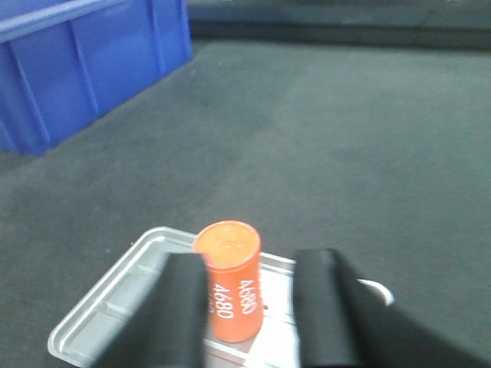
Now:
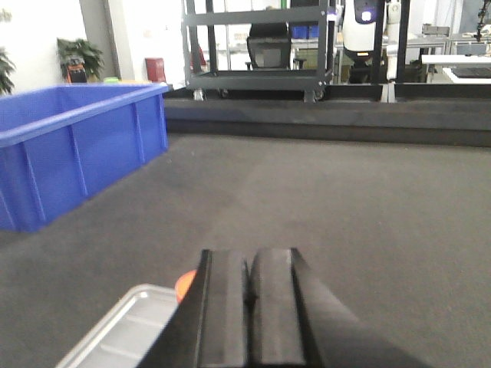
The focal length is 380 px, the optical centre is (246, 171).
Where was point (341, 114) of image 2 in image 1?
[405, 12]
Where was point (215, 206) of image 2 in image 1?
[246, 128]
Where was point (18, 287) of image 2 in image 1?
[17, 222]
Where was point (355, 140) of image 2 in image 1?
[420, 46]
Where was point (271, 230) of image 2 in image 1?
[316, 160]
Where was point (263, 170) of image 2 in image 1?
[305, 84]
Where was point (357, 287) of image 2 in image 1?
[430, 241]
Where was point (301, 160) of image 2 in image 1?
[351, 72]
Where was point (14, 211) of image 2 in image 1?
[13, 130]
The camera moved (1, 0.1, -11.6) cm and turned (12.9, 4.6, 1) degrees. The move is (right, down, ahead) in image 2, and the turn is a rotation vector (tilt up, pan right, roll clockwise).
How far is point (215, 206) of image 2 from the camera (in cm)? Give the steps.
In image 1: (246, 128)
Lens distortion: small
Corrected for the turn = (246, 128) rotated by (-12.9, -4.6, -1) degrees = (215, 214)
Disparity in y = 214 − 206 = 8 px, too small to triangulate
Estimated depth ≈ 68.0 cm
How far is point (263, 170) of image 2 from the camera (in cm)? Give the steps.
In image 1: (305, 84)
Lens distortion: small
Corrected for the turn = (305, 84) rotated by (-12.9, -4.6, -1) degrees = (272, 171)
Disparity in x = 272 − 263 = 9 px, too small to triangulate
Estimated depth ≈ 82.0 cm
